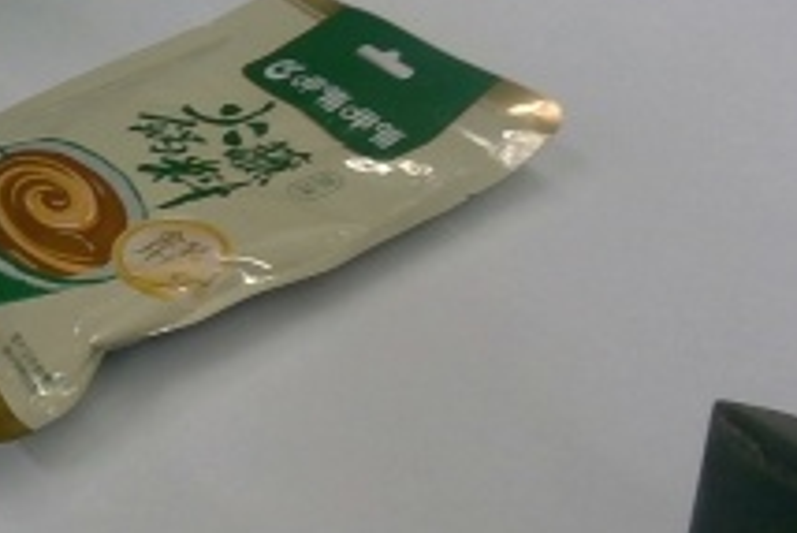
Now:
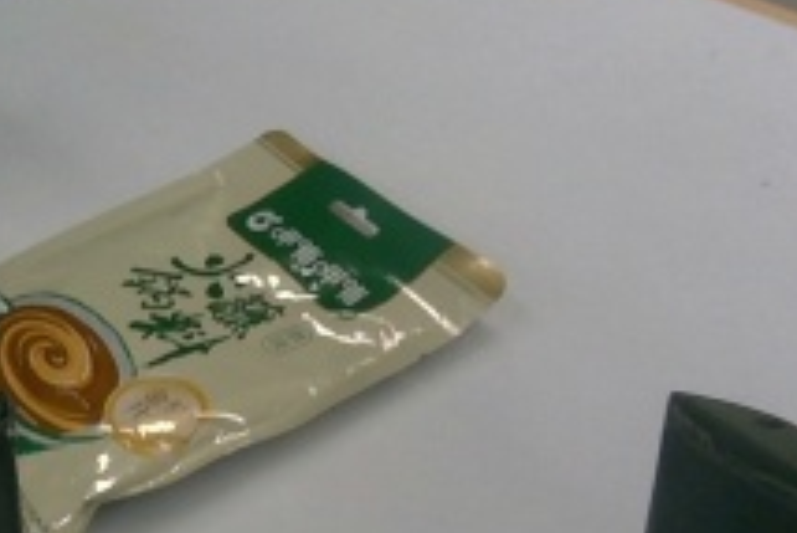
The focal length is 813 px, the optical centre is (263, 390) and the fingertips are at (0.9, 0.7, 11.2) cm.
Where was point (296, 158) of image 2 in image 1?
[316, 6]
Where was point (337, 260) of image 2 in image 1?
[369, 104]
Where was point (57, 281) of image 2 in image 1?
[56, 128]
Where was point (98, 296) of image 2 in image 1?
[102, 140]
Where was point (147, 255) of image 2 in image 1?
[155, 102]
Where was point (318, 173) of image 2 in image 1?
[343, 19]
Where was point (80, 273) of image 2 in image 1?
[81, 120]
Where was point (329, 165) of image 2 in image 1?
[355, 11]
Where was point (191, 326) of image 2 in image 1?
[208, 170]
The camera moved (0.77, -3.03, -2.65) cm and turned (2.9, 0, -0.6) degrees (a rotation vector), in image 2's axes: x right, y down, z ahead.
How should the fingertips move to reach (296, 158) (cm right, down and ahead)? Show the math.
In image 1: (316, 6)
Lens distortion: small
With the camera's turn undone = (316, 6) rotated by (-2.9, 0, 0.6) degrees = (319, 56)
Parallax in y = 56 - 158 = -102 px
Pixels from centre = 56 - 390 = -334 px
Depth = (focal length * move down - pixels from centre * move ahead) / parallax = (813 * (-3.03) - (-334) * (-2.65)) / (-102) = (-2463.39 - 885.1) / (-102) = -3348.49 / (-102) = 32.8 cm
Right of the camera = (x - centre x) * depth / focal length = (296 - 263) * 32.8 / 813 = 1.3 cm
Down from the camera = (y - centre y) * depth / focal length = (158 - 390) * 32.8 / 813 = -9.4 cm
From the fingertips = (right, down, depth) - fingertips = (1.3, -9.4, 32.8) - (0.9, 0.7, 11.2) = (0.4, -10.1, 21.6) cm
Would closing now pinch that exact spot? no
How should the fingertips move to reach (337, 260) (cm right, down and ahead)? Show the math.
In image 1: (369, 104)
Lens distortion: small
With the camera's turn undone = (369, 104) rotated by (-2.9, 0, 0.6) degrees = (370, 151)
Parallax in y = 151 - 260 = -109 px
Pixels from centre = 151 - 390 = -239 px
Depth = (focal length * move down - pixels from centre * move ahead) / parallax = (813 * (-3.03) - (-239) * (-2.65)) / (-109) = (-2463.39 - 633.35) / (-109) = -3096.74 / (-109) = 28.4 cm
Right of the camera = (x - centre x) * depth / focal length = (337 - 263) * 28.4 / 813 = 2.6 cm
Down from the camera = (y - centre y) * depth / focal length = (260 - 390) * 28.4 / 813 = -4.5 cm
From the fingertips = (right, down, depth) - fingertips = (2.6, -4.5, 28.4) - (0.9, 0.7, 11.2) = (1.7, -5.2, 17.2) cm
Would closing now pinch that exact spot? no
